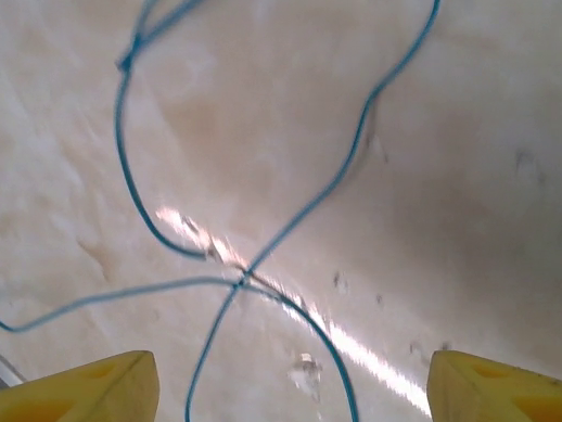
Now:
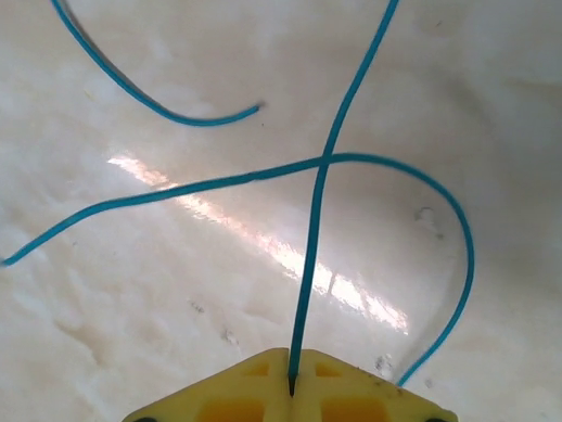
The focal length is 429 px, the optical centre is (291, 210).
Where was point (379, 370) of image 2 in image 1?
[333, 287]
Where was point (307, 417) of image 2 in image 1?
on the gripper
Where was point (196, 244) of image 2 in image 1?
[195, 171]
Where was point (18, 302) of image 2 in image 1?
[54, 223]
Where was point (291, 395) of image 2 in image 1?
on the gripper
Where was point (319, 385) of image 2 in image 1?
on the gripper
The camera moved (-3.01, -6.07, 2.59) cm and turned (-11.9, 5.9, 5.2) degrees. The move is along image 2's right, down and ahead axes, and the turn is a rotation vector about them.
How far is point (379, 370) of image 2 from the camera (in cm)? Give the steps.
In image 1: (333, 287)
Lens distortion: small
Corrected for the turn = (333, 287) rotated by (11.9, -5.9, -5.2) degrees = (291, 195)
Disparity in y = 195 - 370 = -175 px
Pixels from centre = 195 - 210 = -15 px
Depth = (focal length * move down - pixels from centre * move ahead) / disparity = (429 * (-6.07) - (-15) * 2.59) / (-175) = (-2604.03 - (-38.85)) / (-175) = -2565.18 / (-175) = 14.7 cm
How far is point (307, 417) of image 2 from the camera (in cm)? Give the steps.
In image 1: it moves with the camera, so can't triangulate
Depth: about 6.4 cm
